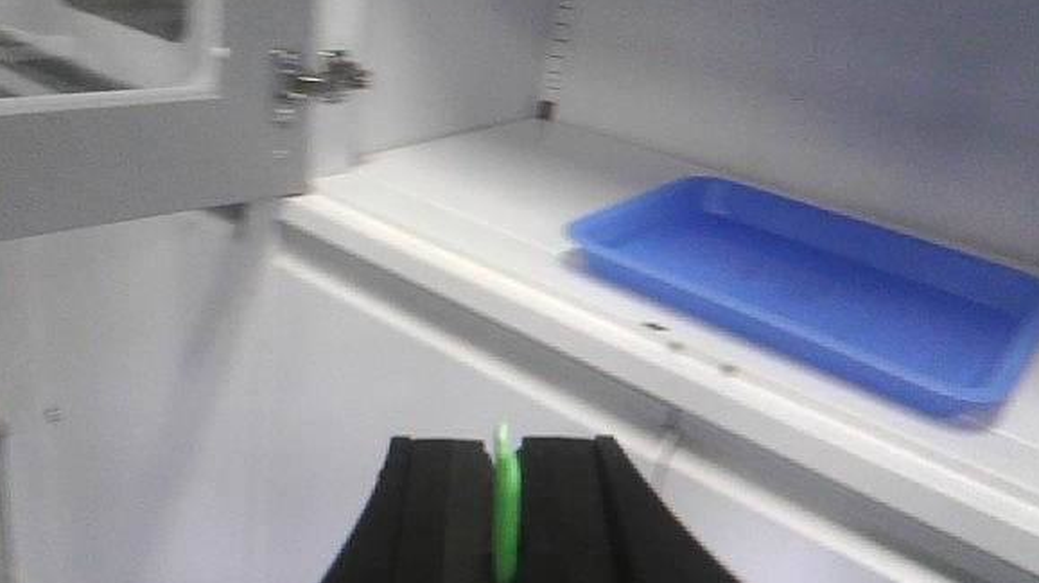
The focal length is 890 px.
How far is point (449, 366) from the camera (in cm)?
71.2
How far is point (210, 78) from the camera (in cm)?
71.9
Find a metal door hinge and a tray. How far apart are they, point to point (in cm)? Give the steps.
Metal door hinge: pixel (336, 76), depth ≈ 78.8 cm
Tray: pixel (926, 323), depth ≈ 68.7 cm
Gap across the image ≈ 51.8 cm
Depth gap = 78.8 − 68.7 = 10.1 cm
Distance = √(gap across the image² + depth gap²) = √(51.8² + 10.1²) = 52.8 cm
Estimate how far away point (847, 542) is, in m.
0.543
